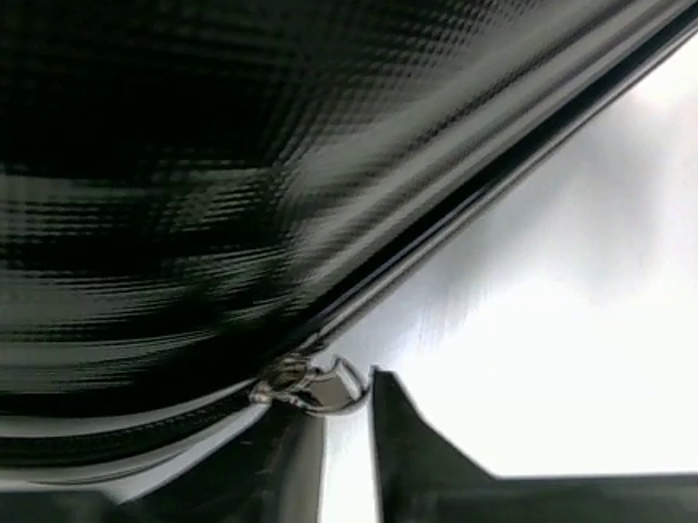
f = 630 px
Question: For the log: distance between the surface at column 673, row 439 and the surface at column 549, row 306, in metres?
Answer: Somewhere around 0.089m.

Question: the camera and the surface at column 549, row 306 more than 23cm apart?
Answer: Yes

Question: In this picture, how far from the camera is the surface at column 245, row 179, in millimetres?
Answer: It's 95mm away.

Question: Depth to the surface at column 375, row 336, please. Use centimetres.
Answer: The depth is 26.1cm.

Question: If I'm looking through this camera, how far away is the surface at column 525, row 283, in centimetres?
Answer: About 30.1cm.

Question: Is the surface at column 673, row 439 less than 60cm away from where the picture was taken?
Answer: Yes

